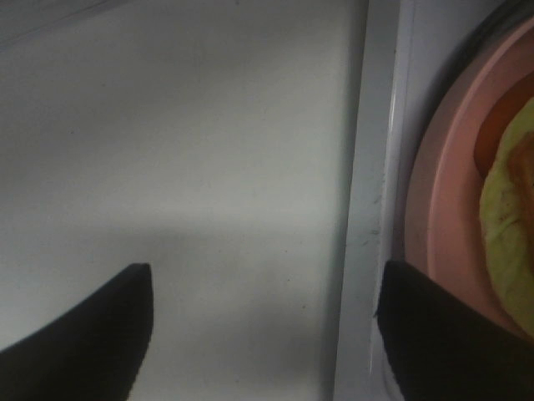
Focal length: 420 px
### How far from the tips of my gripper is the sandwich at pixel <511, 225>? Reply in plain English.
Close to 13.9 centimetres.

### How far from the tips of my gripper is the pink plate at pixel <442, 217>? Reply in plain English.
Close to 11.7 centimetres.

